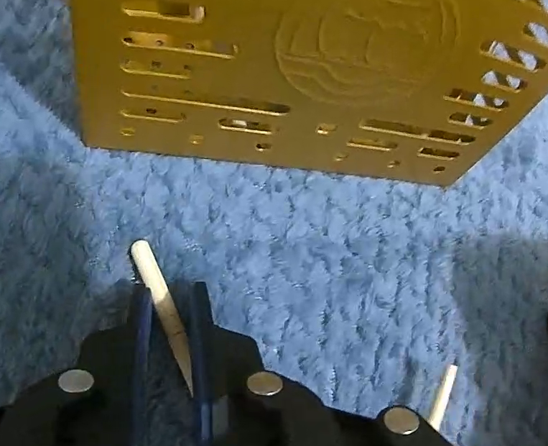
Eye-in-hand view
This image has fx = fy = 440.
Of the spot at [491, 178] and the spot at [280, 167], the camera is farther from the spot at [491, 178].
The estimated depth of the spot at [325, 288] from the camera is 0.146 m.
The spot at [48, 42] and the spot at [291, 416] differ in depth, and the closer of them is the spot at [291, 416].
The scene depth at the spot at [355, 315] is 0.146 m.
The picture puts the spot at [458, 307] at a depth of 0.161 m.
